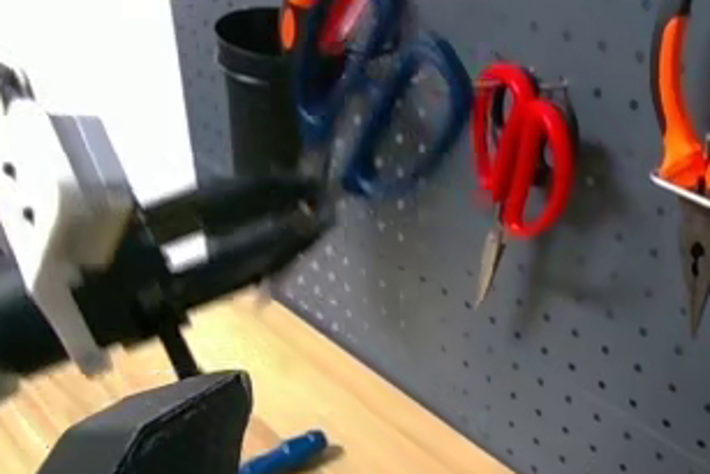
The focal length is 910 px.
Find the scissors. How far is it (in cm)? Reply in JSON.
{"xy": [521, 128], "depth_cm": 46.8}
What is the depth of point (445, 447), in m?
0.652
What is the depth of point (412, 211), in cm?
63.5
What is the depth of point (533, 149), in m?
0.472
